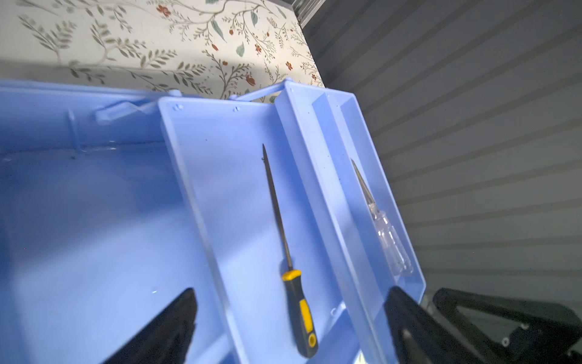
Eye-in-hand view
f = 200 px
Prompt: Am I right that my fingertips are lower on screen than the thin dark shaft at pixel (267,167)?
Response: yes

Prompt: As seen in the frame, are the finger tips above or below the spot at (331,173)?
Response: below

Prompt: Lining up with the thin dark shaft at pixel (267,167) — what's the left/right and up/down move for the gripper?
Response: 0.021 m left, 0.010 m up

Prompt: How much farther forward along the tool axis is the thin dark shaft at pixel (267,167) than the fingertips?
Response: 0.124 m

